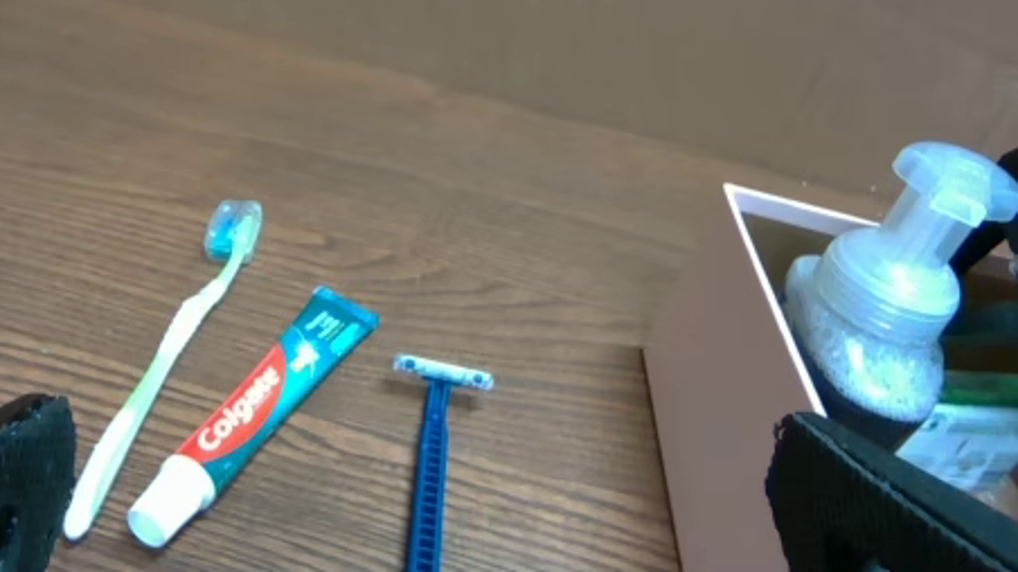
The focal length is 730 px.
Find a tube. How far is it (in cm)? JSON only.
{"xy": [334, 323], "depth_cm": 33.8}
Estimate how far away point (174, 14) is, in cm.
63.0
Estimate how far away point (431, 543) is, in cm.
25.9
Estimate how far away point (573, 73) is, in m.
0.599
